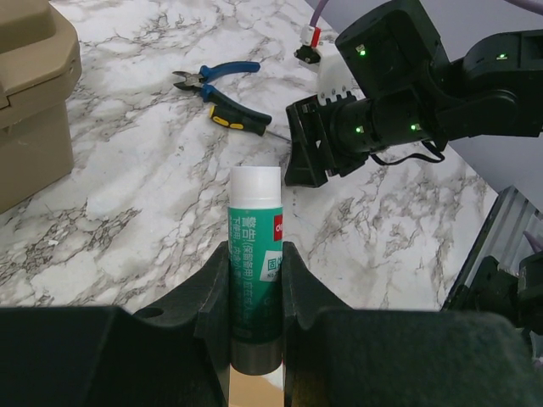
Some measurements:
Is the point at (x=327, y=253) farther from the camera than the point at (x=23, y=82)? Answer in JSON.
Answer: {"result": true}
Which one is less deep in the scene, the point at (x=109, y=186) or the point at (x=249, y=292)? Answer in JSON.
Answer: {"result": "point at (x=249, y=292)"}
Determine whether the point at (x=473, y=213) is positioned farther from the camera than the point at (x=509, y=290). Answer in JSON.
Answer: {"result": true}
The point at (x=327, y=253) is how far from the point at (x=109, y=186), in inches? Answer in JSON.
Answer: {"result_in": 11.4}
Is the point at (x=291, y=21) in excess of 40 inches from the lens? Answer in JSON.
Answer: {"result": false}
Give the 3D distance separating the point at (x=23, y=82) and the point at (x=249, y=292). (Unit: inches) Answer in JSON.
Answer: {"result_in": 8.0}
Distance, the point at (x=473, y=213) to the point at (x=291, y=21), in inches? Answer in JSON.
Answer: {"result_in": 20.1}
